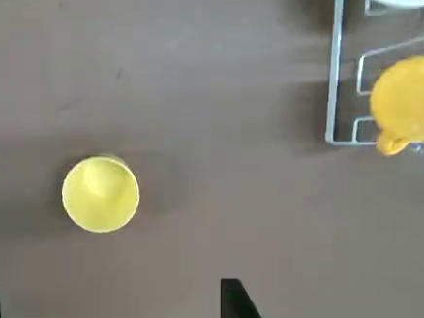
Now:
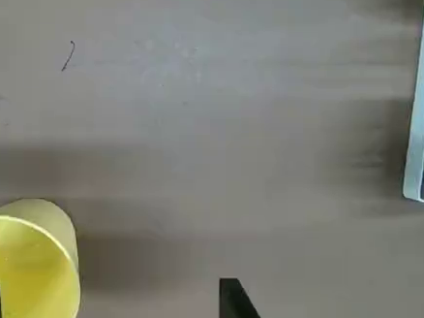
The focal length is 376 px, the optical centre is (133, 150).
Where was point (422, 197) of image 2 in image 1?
[334, 141]
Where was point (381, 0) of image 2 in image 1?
[303, 24]
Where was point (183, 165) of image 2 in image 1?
[190, 130]
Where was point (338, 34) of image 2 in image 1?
[277, 46]
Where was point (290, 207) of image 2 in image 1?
[255, 151]
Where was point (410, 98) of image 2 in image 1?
[326, 81]
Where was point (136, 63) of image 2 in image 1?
[159, 73]
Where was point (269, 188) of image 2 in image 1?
[242, 140]
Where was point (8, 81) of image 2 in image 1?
[87, 89]
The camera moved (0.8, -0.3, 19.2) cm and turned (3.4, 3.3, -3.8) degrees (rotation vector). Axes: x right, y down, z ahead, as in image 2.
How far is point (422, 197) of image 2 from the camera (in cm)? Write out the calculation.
In image 1: (334, 141)
Lens distortion: small
With the camera's turn undone = (334, 141) rotated by (-3.4, -3.3, 3.8) degrees = (307, 176)
Disparity in x = 307 - 422 = -115 px
Pixels from centre = 307 - 133 = 174 px
Depth = (focal length * move right - pixels from centre * move ahead) / disparity = (376 * 0.8 - 174 * 19.2) / (-115) = (300.8 - 3340.8) / (-115) = -3040 / (-115) = 26.4 cm
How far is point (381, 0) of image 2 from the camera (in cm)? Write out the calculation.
In image 1: (303, 24)
Lens distortion: small
With the camera's turn undone = (303, 24) rotated by (-3.4, -3.3, 3.8) degrees = (282, 61)
Disparity in x = 282 - 381 = -99 px
Pixels from centre = 282 - 133 = 149 px
Depth = (focal length * move right - pixels from centre * move ahead) / disparity = (376 * 0.8 - 149 * 19.2) / (-99) = (300.8 - 2860.8) / (-99) = -2560 / (-99) = 25.9 cm
